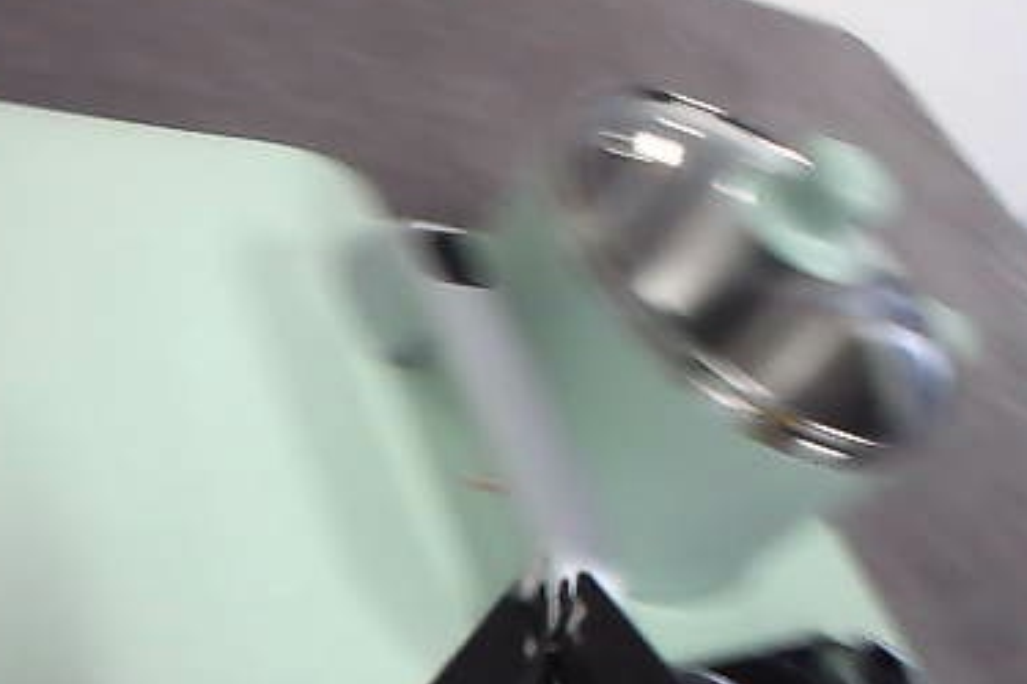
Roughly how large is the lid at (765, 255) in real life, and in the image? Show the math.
Actual size ≈ 14.8 cm
Edge pixels: (610, 100), (933, 422)
Apparent size = √((933 - 610)² + (422 - 100)²) = 456 px
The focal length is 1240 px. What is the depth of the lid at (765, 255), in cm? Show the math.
Depth = focal length · actual size / apparent size = 1240 · 14.8 / 456 = 40.2 cm
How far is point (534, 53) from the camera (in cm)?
74.6
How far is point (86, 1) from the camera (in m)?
0.539
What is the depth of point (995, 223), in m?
1.004
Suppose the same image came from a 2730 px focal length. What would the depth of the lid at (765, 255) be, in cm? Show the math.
Depth = focal length · actual size / apparent size = 2730 · 14.8 / 456 = 88.6 cm
